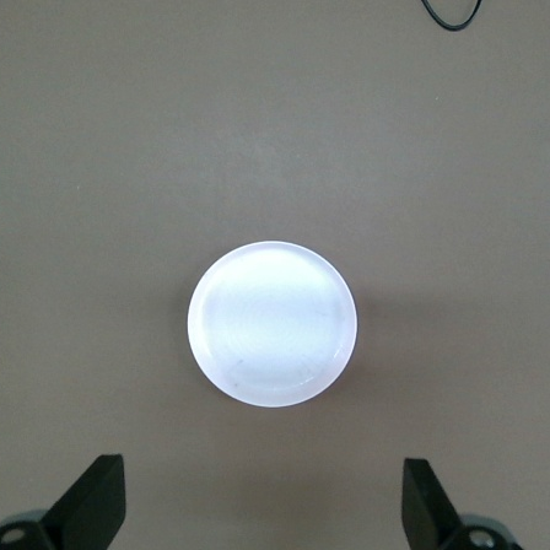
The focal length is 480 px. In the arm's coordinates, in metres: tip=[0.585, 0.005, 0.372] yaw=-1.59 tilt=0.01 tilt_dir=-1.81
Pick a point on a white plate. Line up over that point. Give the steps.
White plate: pixel (273, 322)
Spot straight below the gripper: (283, 311)
Error right in the image ~ -0.011 m
Error up in the image ~ -0.012 m
Image right, in the arm's axes = (cos(yaw), sin(yaw)) = (cos(-1.59), sin(-1.59)) = (-0.019, -1.000)
Image up, in the arm's axes = (-sin(yaw), cos(yaw)) = (1.000, -0.019)
Move = error right * image right + error up * image up = -0.011 * (-0.019, -1.000) + (-0.012) * (1.000, -0.019) = (-0.012, 0.011) m
Target = tip + move = (0.585, 0.005) + (-0.012, 0.011) = (0.573, 0.016) m
Length of the move = sqrt((-0.012)**2 + 0.011**2) = 0.016 m
Lined up already (within 0.02 m)? 0.016 < 0.02, so yes
